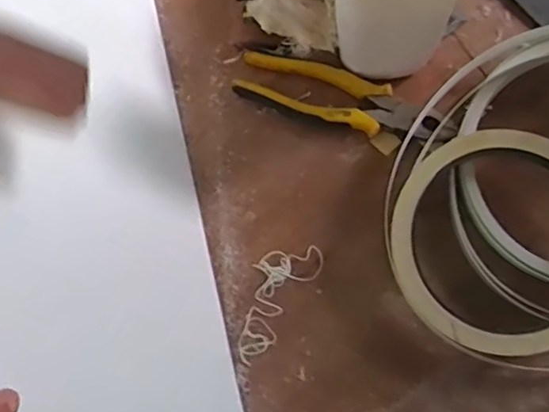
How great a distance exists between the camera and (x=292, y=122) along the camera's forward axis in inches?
22.94

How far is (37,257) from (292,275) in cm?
22.1

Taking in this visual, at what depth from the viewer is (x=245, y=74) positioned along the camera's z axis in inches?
23.78

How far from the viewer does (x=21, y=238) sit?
0.530 meters

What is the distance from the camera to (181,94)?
608 millimetres

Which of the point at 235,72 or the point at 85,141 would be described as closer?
the point at 85,141

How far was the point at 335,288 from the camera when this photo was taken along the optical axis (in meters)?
0.544

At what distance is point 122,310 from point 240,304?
0.335ft

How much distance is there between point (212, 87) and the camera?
0.605 m

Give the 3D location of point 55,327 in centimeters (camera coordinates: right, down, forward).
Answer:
(-18.5, 10.3, 52.5)

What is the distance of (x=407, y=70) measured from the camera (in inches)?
22.58

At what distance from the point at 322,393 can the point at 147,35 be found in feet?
1.209

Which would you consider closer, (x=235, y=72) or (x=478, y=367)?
(x=478, y=367)

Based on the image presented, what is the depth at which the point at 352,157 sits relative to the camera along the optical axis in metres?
0.566

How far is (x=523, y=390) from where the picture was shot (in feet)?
1.671

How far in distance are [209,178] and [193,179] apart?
0.049 feet

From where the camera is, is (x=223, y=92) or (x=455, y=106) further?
(x=223, y=92)

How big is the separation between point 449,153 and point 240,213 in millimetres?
199

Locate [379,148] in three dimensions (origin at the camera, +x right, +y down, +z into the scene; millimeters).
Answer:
(99, -54, 569)

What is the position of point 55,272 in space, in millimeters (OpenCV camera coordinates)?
(-189, 57, 534)

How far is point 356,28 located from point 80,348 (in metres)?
0.354
